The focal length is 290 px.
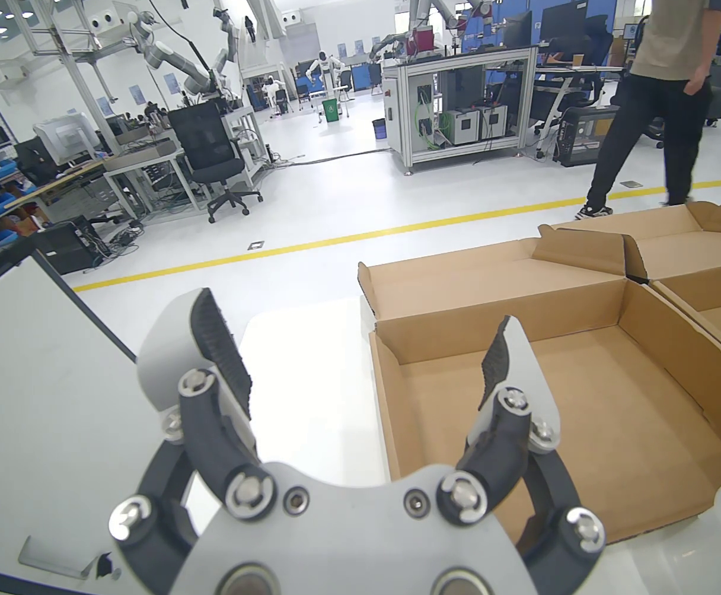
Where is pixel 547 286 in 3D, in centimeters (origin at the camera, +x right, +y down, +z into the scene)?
(23.6, -1.4, 35.5)

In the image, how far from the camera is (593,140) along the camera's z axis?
8.151 ft

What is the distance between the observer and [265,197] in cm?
312.1

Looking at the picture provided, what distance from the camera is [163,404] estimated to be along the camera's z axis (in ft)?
0.264

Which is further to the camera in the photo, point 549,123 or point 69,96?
point 69,96

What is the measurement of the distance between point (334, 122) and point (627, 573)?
6.115 meters

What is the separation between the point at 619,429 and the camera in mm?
258

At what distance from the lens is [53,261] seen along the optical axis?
2446 mm

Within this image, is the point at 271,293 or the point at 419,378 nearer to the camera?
the point at 419,378

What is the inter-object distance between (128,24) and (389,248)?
4021mm

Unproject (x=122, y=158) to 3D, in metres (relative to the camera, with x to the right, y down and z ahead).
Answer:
(-2.511, -1.474, 2.835)

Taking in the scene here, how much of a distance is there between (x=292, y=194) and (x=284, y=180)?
1.887 ft

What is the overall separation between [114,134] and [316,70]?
165.22 inches

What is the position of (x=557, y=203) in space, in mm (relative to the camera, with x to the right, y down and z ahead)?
(1448, -695, 2070)

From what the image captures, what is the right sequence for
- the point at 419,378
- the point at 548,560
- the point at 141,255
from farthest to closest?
1. the point at 141,255
2. the point at 419,378
3. the point at 548,560

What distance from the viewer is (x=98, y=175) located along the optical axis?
293.5cm

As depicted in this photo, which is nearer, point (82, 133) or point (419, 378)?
point (419, 378)

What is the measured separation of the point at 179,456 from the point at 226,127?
346.7cm

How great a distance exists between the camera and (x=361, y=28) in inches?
194.53

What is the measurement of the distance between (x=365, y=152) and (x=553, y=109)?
2125 millimetres

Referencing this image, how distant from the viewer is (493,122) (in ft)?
9.040

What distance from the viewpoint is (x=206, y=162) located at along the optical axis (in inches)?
109.26

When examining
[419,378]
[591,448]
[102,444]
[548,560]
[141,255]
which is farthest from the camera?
[141,255]
